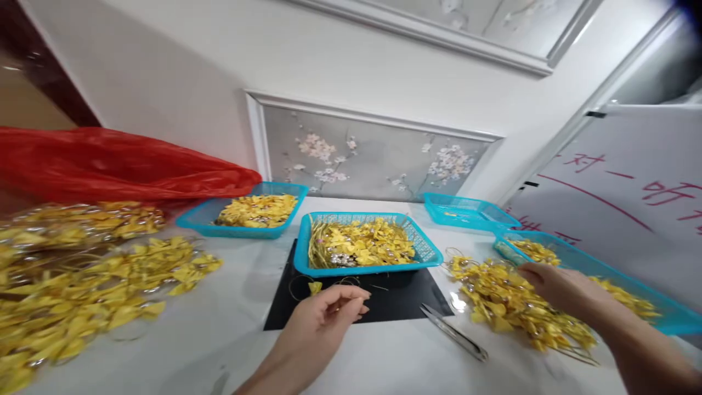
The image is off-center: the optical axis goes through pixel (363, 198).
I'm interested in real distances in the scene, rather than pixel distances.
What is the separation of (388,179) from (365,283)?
43.3cm

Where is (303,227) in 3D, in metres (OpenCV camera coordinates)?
(-0.130, 0.084, 0.379)

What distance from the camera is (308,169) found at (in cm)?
57.2

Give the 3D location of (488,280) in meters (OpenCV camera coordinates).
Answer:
(0.234, 0.206, 0.327)

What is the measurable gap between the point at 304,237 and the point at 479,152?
2.216ft

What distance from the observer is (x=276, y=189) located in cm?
59.1

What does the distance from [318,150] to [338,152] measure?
0.061 metres

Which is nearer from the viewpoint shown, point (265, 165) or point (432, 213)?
point (265, 165)

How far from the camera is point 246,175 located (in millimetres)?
505

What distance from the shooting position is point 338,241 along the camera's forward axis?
1.298 ft

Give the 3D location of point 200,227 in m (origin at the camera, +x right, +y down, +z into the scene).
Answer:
(-0.353, 0.083, 0.377)

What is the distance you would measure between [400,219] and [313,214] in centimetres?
23.3

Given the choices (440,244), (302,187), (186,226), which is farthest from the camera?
(302,187)

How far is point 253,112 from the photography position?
1.451 feet

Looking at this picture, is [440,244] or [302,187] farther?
[302,187]

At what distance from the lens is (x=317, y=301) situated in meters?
0.195

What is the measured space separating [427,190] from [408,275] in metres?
0.440

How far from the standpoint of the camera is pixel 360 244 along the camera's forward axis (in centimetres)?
38.7

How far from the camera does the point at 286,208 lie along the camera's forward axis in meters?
0.506

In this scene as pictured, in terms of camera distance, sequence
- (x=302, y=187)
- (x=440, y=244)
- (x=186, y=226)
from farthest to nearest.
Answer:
(x=302, y=187)
(x=440, y=244)
(x=186, y=226)

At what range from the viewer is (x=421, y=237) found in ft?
1.342

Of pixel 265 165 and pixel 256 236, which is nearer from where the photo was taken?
pixel 256 236

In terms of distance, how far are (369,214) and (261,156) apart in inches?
15.48
